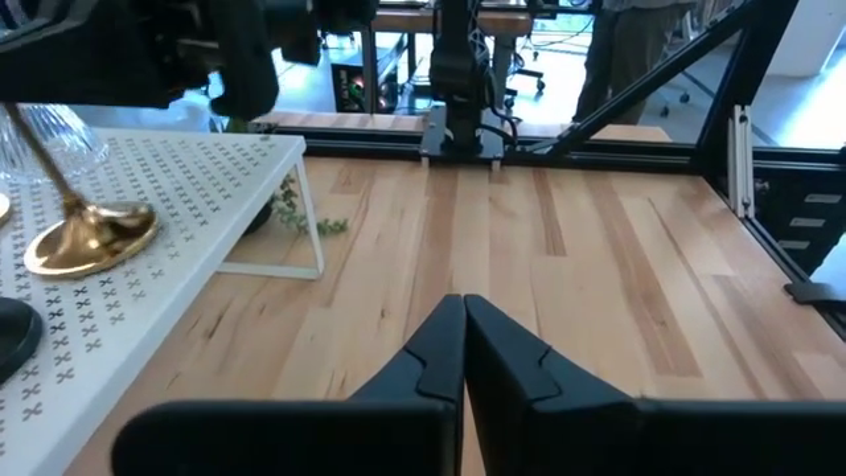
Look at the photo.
1. What advance is still needed to bring the fingertips level with the gold holder located at (101, 236) (inches)?
5.2
2. Do we move right or left to line up with the gold holder located at (101, 236)?
left
